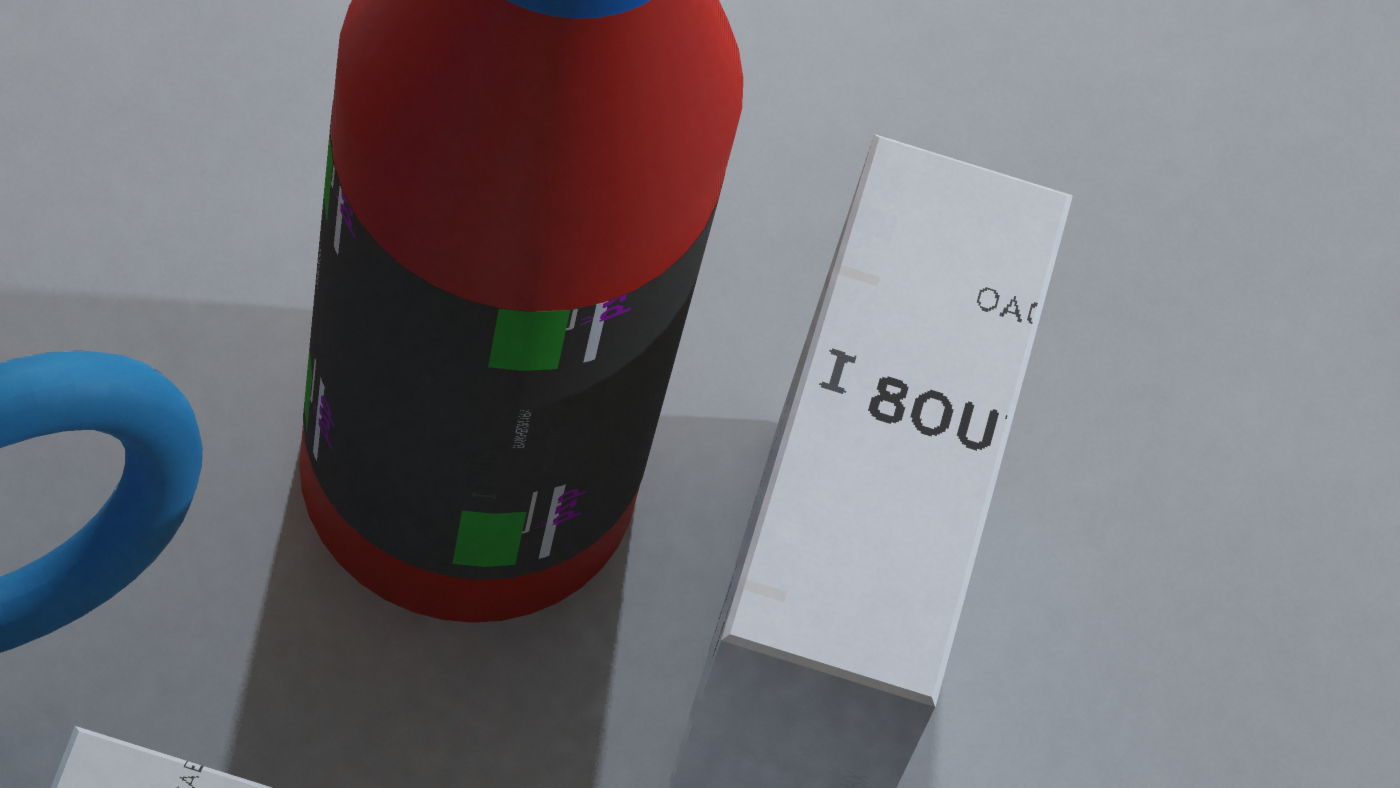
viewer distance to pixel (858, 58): 60.6 cm
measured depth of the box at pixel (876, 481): 47.6 cm
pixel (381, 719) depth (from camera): 54.3 cm
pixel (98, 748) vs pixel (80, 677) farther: pixel (80, 677)
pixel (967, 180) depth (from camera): 49.9 cm
